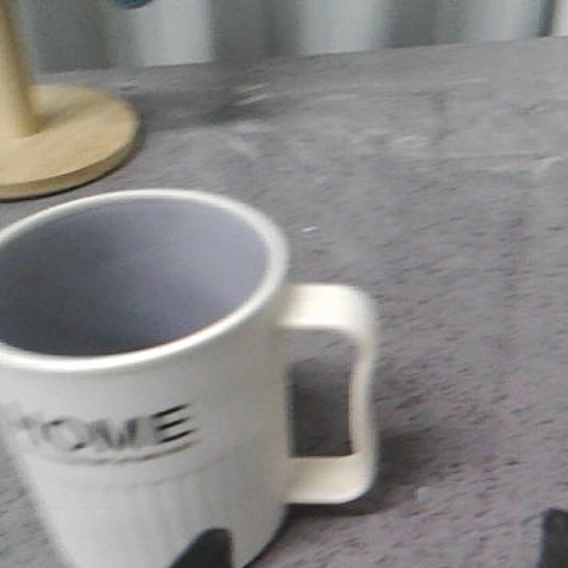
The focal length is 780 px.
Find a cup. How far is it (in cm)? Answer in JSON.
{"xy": [136, 386], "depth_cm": 16.5}
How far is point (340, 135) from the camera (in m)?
0.466
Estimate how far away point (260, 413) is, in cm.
19.8
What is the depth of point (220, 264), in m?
0.220
